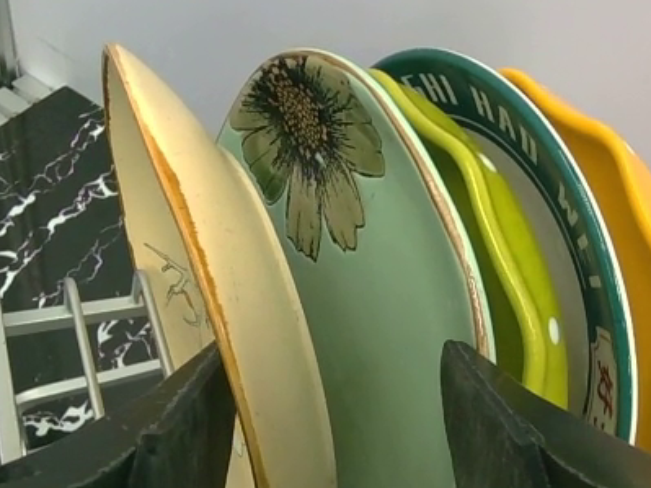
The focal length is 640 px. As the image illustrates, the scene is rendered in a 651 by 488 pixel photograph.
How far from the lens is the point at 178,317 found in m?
0.28

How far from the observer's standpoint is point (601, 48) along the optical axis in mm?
380

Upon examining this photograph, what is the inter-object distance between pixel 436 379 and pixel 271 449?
5.6 centimetres

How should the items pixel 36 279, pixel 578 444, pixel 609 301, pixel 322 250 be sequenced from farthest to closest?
1. pixel 36 279
2. pixel 322 250
3. pixel 609 301
4. pixel 578 444

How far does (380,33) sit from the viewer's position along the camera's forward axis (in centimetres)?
44.7

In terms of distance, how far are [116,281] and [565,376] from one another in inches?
17.38

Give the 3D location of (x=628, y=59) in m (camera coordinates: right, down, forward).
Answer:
(0.180, -0.109, 0.376)

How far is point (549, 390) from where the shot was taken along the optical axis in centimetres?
15.9

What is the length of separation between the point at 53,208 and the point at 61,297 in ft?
0.31

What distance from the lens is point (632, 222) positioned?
18.7 centimetres

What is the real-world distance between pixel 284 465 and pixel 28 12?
61.7 centimetres

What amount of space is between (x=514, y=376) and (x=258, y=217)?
0.244ft

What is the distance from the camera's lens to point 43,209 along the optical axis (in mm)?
563

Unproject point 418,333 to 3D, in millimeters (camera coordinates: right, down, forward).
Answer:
(25, 24, 169)

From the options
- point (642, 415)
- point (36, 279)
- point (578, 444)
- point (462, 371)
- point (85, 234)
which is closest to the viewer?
point (578, 444)

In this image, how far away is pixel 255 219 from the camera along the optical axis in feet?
0.47

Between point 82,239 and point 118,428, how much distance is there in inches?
19.58

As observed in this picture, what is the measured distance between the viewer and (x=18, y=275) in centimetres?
51.9

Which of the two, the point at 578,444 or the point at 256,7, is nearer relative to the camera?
the point at 578,444

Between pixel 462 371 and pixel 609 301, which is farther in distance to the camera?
pixel 609 301

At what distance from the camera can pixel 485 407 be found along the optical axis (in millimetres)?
104

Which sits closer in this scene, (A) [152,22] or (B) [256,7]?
(B) [256,7]

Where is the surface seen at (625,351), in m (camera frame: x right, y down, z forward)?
(0.077, 0.028, 0.160)
